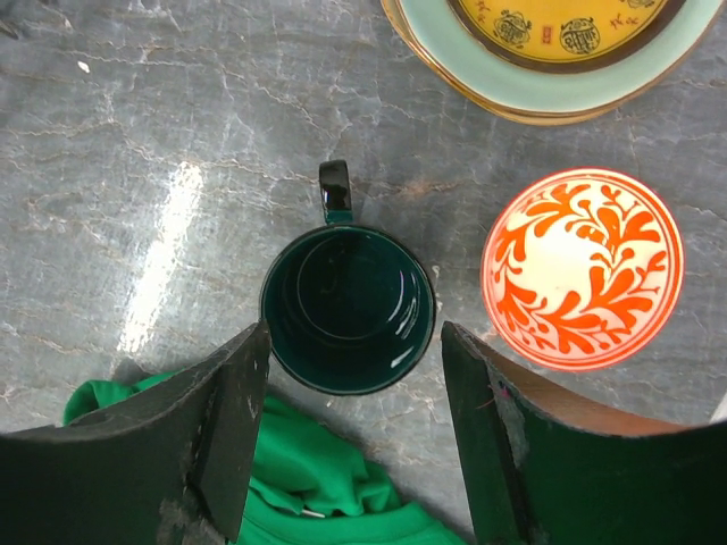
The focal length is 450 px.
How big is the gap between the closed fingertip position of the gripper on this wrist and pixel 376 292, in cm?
14.7

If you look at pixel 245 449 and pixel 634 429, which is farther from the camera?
pixel 245 449

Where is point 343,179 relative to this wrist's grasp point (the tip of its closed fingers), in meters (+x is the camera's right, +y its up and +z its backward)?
(-0.007, 0.069, -0.081)

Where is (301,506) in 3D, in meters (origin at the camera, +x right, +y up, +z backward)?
(-0.038, -0.150, -0.284)

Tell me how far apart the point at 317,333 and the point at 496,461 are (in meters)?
0.21

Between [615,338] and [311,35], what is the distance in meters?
0.27

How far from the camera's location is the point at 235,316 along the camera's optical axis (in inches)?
12.15

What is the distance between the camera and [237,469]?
0.11 metres

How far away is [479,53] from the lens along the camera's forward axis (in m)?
0.26

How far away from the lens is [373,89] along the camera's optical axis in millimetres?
289

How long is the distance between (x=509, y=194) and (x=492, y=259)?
0.199 feet

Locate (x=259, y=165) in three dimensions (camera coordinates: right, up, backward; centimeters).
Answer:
(-6.8, 7.2, -29.5)

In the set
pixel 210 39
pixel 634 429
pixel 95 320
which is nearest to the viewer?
pixel 634 429

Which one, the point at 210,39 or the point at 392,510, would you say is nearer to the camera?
the point at 210,39

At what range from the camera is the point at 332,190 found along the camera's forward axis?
0.752 feet

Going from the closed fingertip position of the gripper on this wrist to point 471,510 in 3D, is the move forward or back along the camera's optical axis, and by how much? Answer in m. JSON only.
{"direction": "back", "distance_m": 0.033}

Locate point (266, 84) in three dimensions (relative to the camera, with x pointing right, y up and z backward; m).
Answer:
(-0.062, 0.123, -0.288)

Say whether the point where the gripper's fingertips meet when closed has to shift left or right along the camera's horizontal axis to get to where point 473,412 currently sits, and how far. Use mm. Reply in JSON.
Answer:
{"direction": "right", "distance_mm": 30}

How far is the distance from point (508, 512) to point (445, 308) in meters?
0.23

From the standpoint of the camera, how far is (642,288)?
10.47 inches

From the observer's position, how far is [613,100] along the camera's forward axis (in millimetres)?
257

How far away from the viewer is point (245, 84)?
11.35 inches

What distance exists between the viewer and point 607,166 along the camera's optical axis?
297 mm

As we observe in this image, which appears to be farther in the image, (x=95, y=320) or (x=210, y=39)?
(x=95, y=320)

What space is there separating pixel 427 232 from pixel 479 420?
0.681ft

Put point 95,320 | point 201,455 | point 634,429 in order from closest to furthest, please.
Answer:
1. point 634,429
2. point 201,455
3. point 95,320

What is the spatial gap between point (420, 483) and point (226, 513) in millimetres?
259
